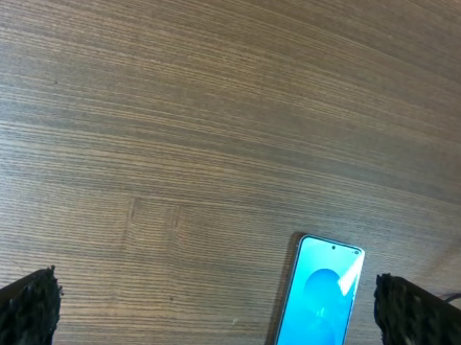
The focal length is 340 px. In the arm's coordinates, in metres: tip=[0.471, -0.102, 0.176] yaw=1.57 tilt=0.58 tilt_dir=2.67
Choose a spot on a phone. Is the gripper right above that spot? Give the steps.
Phone: pixel (320, 297)
Where the gripper would land: (156, 224)
Gap right in the picture ≈ 0.150 m
Gap up in the picture ≈ -0.069 m
Picture right, in the arm's axes = (cos(yaw), sin(yaw)) = (cos(1.57), sin(1.57)) = (0.001, 1.000)
Picture up, in the arm's axes = (-sin(yaw), cos(yaw)) = (-1.000, 0.001)
Move = gap right · picture right + gap up · picture up = 0.150 · (0.001, 1.000) + (-0.069) · (-1.000, 0.001) = (0.069, 0.150) m
Target = tip + move = (0.471, -0.102) + (0.069, 0.150) = (0.540, 0.048) m
Length of the move = √(0.069² + 0.150²) = 0.165 m
Lined up (within 0.02 m)? 0.165 ≥ 0.02, so no
